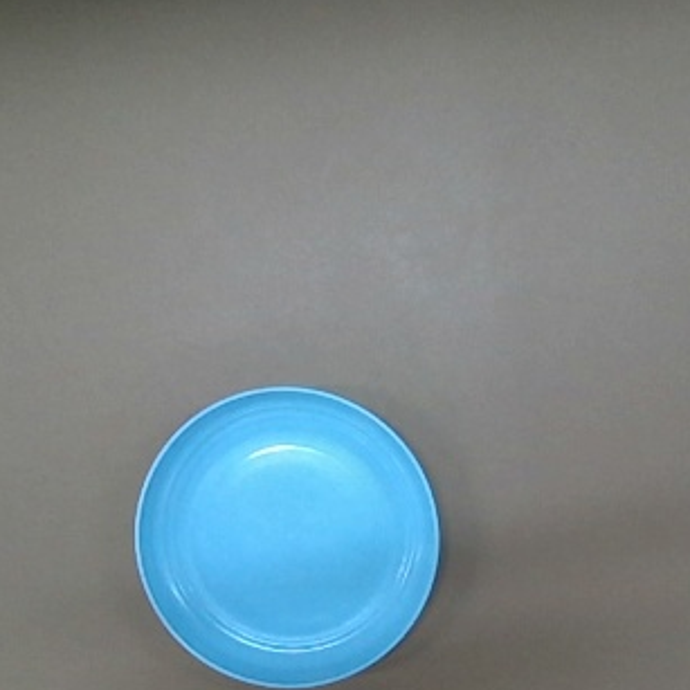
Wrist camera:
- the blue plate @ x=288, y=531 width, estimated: 19.6 cm
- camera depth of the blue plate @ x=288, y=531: 58.1 cm
